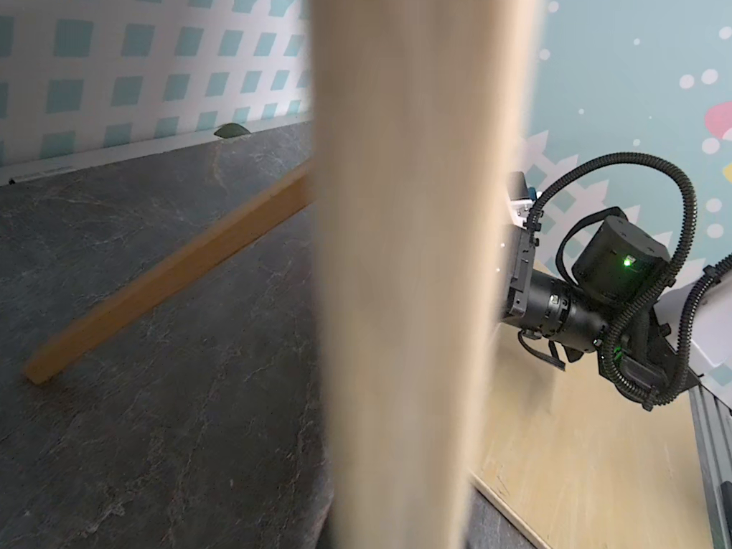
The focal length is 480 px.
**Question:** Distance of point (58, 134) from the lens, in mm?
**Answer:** It's 405 millimetres away.

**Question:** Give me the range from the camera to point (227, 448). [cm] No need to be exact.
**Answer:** Maybe 32 centimetres.

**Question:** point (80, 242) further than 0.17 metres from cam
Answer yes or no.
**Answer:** yes

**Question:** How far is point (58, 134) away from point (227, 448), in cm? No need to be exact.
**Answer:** It comes to 28 centimetres.

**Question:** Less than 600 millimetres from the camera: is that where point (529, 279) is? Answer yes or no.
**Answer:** yes

